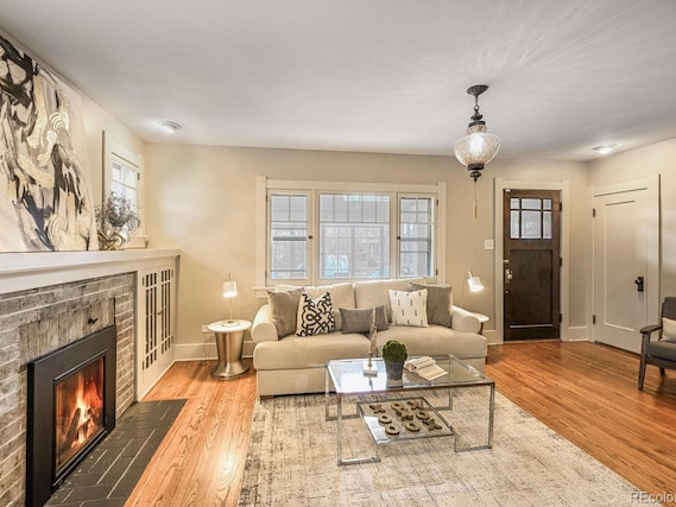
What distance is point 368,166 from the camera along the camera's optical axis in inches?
163

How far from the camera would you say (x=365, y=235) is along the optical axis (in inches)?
162

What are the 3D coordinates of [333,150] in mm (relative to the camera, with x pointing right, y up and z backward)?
(-69, 1271, -4012)

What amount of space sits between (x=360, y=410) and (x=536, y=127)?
3.13 m

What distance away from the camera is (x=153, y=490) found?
5.74 feet

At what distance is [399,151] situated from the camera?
161 inches

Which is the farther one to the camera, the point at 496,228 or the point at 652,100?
the point at 496,228

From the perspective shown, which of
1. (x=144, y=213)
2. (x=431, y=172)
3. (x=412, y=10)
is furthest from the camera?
(x=431, y=172)

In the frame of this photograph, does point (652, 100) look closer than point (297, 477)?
No

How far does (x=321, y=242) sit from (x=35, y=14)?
296 centimetres

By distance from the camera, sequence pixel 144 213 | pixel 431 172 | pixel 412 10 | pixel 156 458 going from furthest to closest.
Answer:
pixel 431 172
pixel 144 213
pixel 156 458
pixel 412 10

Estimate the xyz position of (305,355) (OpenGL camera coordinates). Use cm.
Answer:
(-29, -90, -288)

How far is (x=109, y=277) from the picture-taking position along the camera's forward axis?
2.32 meters

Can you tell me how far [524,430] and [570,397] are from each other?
3.01ft

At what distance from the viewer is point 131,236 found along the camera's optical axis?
3.11 meters

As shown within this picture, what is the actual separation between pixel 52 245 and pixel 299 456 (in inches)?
77.6

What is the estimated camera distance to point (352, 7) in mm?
1583

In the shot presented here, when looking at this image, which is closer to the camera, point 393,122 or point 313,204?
point 393,122

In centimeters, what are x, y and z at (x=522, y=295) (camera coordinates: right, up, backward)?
(249, -56, -455)

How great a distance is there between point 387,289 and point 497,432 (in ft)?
5.62

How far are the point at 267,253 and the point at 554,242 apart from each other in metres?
3.87

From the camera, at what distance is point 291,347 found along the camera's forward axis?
287 cm

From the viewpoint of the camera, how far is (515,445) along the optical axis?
2.19 metres
